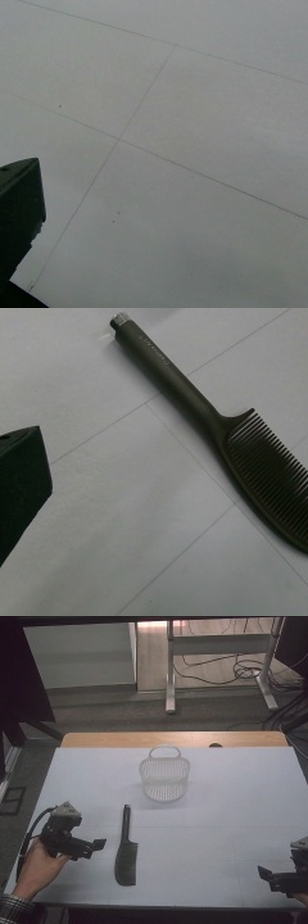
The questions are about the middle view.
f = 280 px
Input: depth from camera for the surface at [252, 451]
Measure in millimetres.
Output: 189mm
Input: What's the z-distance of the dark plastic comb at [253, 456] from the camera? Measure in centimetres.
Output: 18.8cm
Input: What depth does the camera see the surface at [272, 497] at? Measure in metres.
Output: 0.179m
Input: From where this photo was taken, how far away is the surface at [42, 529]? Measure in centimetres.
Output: 16.2cm
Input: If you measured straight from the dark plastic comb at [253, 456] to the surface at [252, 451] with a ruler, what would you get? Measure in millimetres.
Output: 4mm
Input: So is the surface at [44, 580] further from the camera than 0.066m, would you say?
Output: yes
